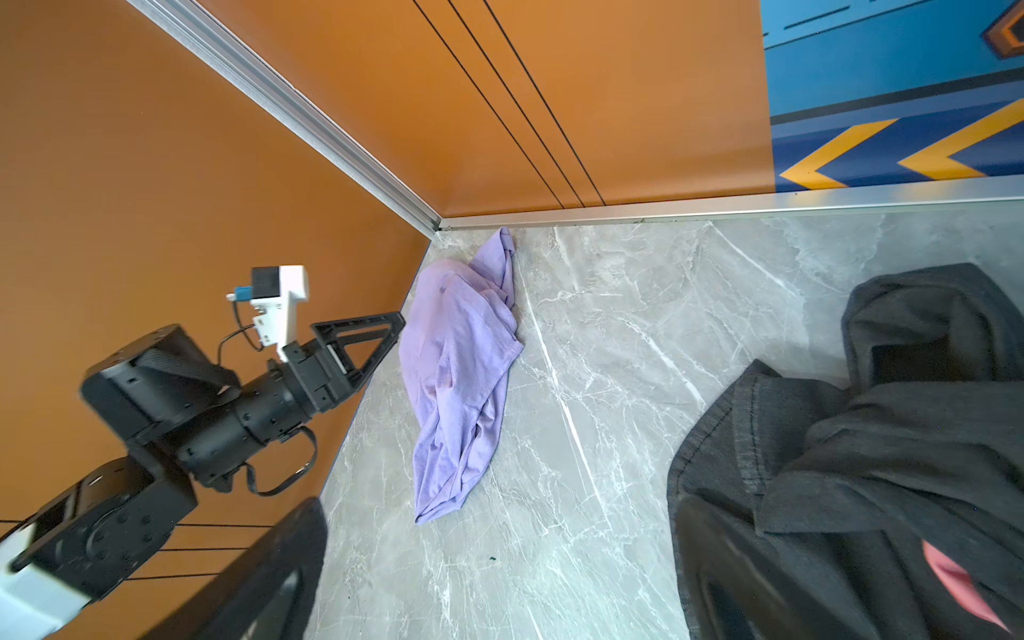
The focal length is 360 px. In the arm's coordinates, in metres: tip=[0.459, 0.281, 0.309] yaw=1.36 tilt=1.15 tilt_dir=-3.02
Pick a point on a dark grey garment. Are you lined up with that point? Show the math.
Dark grey garment: at (840, 476)
Spot straight below the gripper: (709, 542)
Gap right in the picture ~ 0.090 m
Gap up in the picture ~ 0.025 m
Picture right, in the arm's axes = (cos(yaw), sin(yaw)) = (cos(1.36), sin(1.36)) = (0.209, 0.978)
Picture up, in the arm's axes = (-sin(yaw), cos(yaw)) = (-0.978, 0.209)
Move = gap right * picture right + gap up * picture up = 0.090 * (0.209, 0.978) + 0.025 * (-0.978, 0.209) = (-0.006, 0.093) m
Goal = tip + move = (0.459, 0.281) + (-0.006, 0.093) = (0.453, 0.374) m
Length of the move = sqrt((-0.006)**2 + 0.093**2) = 0.093 m
Lined up (within 0.02 m)? 0.093 >= 0.02, so no
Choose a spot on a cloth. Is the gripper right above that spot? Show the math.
Cloth: at (460, 348)
Spot straight below the gripper: (709, 542)
Gap right in the picture ~ -0.236 m
Gap up in the picture ~ 0.217 m
Picture right, in the arm's axes = (cos(yaw), sin(yaw)) = (cos(1.36), sin(1.36)) = (0.209, 0.978)
Picture up, in the arm's axes = (-sin(yaw), cos(yaw)) = (-0.978, 0.209)
Move = gap right * picture right + gap up * picture up = -0.236 * (0.209, 0.978) + 0.217 * (-0.978, 0.209) = (-0.262, -0.185) m
Goal = tip + move = (0.459, 0.281) + (-0.262, -0.185) = (0.197, 0.096) m
Length of the move = sqrt((-0.262)**2 + (-0.185)**2) = 0.321 m
Lined up (within 0.02 m)? 0.321 >= 0.02, so no
